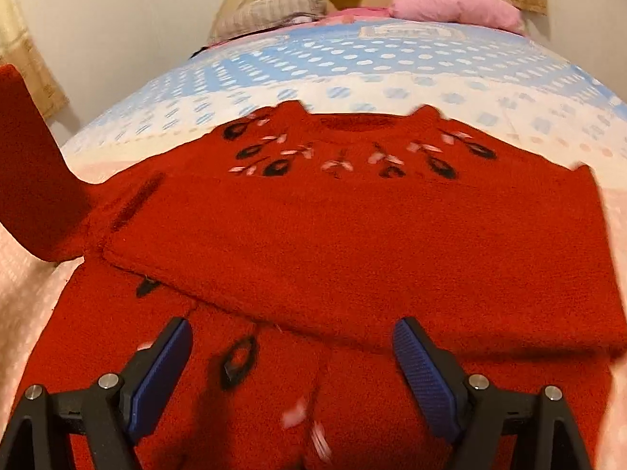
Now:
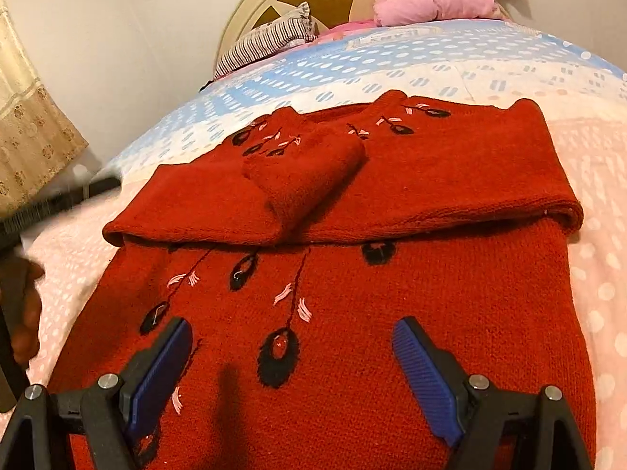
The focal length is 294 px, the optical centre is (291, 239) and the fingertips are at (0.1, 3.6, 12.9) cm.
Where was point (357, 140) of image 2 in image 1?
[386, 170]
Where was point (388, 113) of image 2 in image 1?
[422, 136]
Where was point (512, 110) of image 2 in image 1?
[569, 174]
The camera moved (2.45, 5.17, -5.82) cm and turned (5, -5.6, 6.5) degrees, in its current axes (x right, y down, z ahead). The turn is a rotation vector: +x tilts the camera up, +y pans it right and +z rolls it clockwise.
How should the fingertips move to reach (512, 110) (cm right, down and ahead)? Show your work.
Same point in image 1: (569, 174)
Lens distortion: too large to triangulate
Depth by eye ≈ 18.6 cm
Right of the camera ≈ 19.6 cm
Down from the camera ≈ -11.5 cm
Offset = (right, down, depth) - fingertips = (19.6, -11.5, 18.6) - (0.1, 3.6, 12.9) = (19.5, -15.1, 5.7) cm
If I closed now, would that point be between the fingertips? no
